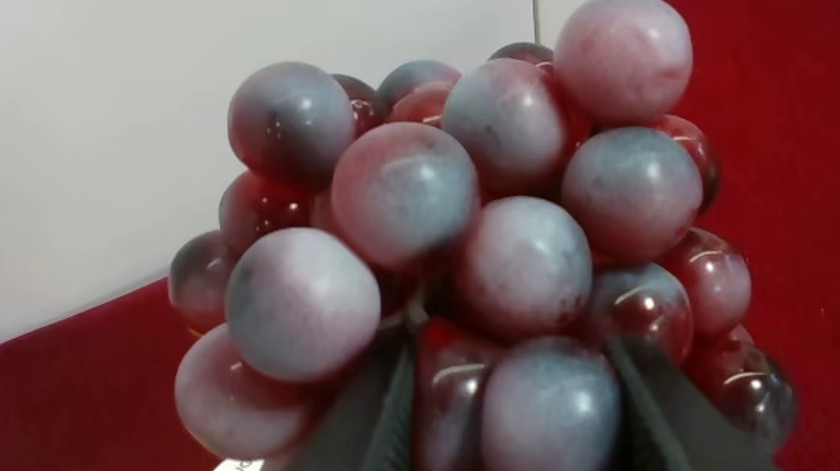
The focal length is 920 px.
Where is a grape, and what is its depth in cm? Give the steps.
Pixel: (497, 235)
Edge pixels: (495, 333), (558, 208)
Size in the image = √((558 - 495)² + (333 - 208)²) = 140 px
Real size ≈ 1.7 cm
Depth = focal length × real size / size in the image = 920 × 1.7 / 140 = 11.2 cm
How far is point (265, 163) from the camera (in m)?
0.120
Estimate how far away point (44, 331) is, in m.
0.469
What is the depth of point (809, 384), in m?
0.407
